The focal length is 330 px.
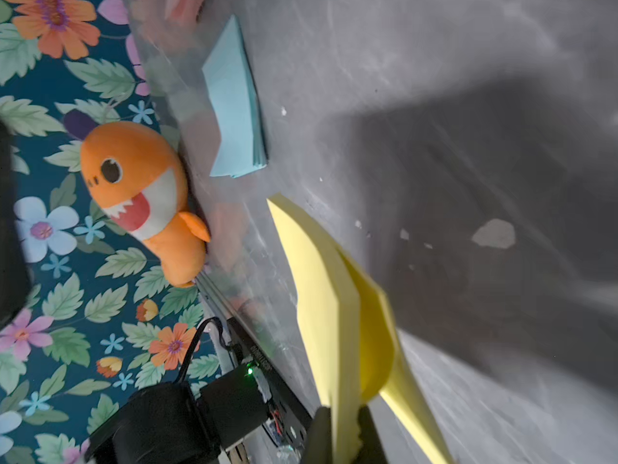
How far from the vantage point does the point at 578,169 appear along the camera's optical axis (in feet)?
0.223

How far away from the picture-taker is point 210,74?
0.761ft

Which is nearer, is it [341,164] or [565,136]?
[565,136]

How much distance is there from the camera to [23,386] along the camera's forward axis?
0.544 metres

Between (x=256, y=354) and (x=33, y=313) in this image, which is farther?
(x=33, y=313)

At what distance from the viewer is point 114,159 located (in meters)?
0.351

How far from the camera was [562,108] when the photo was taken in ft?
0.221

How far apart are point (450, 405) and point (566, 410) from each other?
4.7 cm

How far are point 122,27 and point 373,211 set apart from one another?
0.526m

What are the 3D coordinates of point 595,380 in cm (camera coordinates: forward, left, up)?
(7.7, -7.3, -3.6)

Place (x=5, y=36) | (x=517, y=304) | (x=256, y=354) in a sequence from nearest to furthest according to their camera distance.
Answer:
(x=517, y=304) → (x=256, y=354) → (x=5, y=36)

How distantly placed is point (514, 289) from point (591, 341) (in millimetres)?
20

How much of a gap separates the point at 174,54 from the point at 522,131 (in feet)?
1.006

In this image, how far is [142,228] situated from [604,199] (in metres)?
0.412

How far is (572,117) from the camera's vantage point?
0.066 m

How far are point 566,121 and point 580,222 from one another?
2.2 centimetres

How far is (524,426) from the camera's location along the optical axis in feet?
0.326

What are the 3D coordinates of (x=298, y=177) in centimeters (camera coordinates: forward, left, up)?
(17.4, 0.4, 2.7)

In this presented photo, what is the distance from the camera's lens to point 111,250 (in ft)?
1.830

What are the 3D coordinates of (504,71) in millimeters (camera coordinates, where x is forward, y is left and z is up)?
(75, -47, 36)

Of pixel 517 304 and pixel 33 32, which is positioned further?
pixel 33 32

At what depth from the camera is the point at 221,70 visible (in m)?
0.213

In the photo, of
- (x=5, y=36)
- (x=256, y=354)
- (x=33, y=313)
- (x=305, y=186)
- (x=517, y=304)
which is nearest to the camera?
(x=517, y=304)
